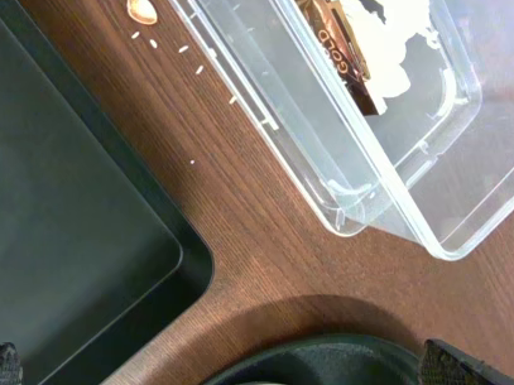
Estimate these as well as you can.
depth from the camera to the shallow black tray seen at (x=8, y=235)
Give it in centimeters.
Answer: ~24.9 cm
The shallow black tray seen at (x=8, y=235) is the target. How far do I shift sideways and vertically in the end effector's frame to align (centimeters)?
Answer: Left: 13.1 cm, down: 4.6 cm
